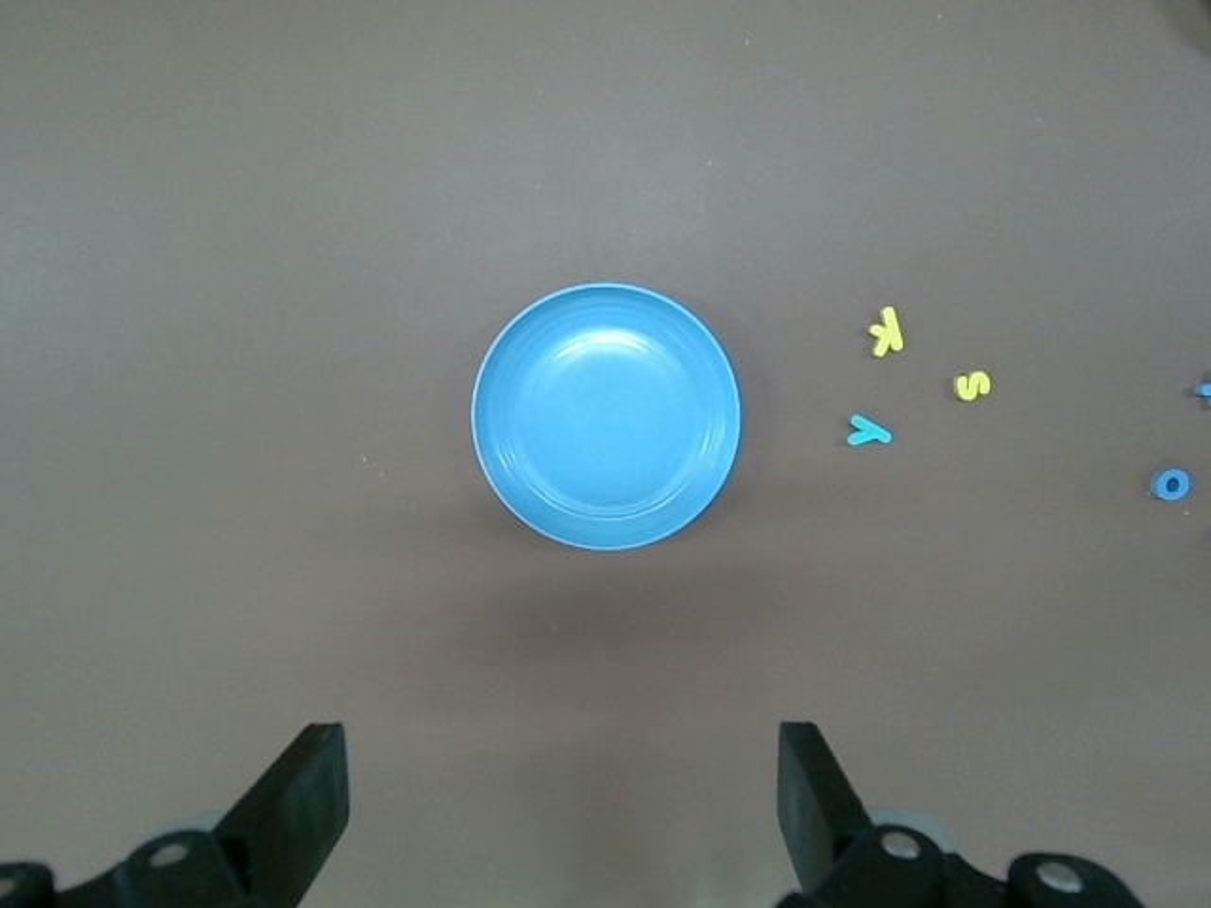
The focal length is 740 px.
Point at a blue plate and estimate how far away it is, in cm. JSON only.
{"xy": [606, 417], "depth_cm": 55.9}
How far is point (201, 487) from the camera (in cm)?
58.0
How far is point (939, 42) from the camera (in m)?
0.514
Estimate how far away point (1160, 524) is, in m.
0.572
